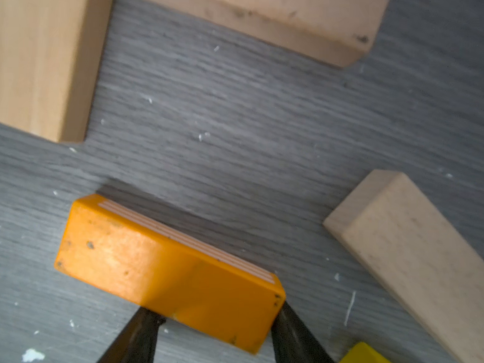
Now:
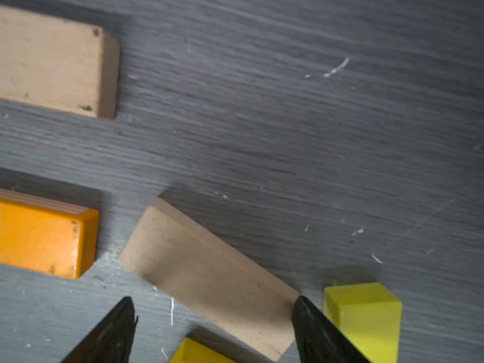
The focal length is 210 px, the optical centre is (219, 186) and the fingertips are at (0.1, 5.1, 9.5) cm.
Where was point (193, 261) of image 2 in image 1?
[434, 250]
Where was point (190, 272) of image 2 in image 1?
[426, 261]
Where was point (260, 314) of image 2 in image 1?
out of view
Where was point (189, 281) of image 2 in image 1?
[419, 273]
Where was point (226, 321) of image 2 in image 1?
[449, 329]
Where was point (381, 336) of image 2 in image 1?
out of view
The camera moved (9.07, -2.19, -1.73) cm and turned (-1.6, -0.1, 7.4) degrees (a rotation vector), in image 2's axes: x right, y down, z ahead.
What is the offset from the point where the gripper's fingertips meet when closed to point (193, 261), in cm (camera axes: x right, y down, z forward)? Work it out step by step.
Match in image 1: (434, 250)
Lens distortion: small
Without the rotation = (434, 250) rotated by (1.6, 0.1, -7.4) degrees = (439, 216)
Shift in x = 439 - 193 = 246 px
Pixels from centre = 439 - 219 = 220 px
Depth = (focal length × move right - pixels from centre × move ahead) / shift = (210 × 9.07 - 220 × (-1.73)) / 246 = (1904.7 - (-380.6)) / 246 = 2285.3 / 246 = 9.3 cm
Right of the camera ≈ -1.2 cm
Down from the camera ≈ 3.1 cm
Offset = (right, down, depth) - fingertips = (-1.2, 3.1, 9.3) - (0.1, 5.1, 9.5) = (-1.3, -2.0, -0.2) cm
Is that point where the fingertips would close? no
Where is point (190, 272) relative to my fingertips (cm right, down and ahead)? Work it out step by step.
Match in image 1: (426, 261)
Lens distortion: small
Without the rotation = (426, 261) rotated by (1.6, 0.1, -7.4) degrees = (433, 228)
Shift in x = 433 - 190 = 243 px
Pixels from centre = 433 - 219 = 214 px
Depth = (focal length × move right - pixels from centre × move ahead) / shift = (210 × 9.07 - 214 × (-1.73)) / 243 = (1904.7 - (-370.22)) / 243 = 2274.92 / 243 = 9.4 cm
Right of the camera ≈ -1.3 cm
Down from the camera ≈ 3.6 cm
Offset = (right, down, depth) - fingertips = (-1.3, 3.6, 9.4) - (0.1, 5.1, 9.5) = (-1.4, -1.5, -0.1) cm
Is that point where the fingertips would close? maybe
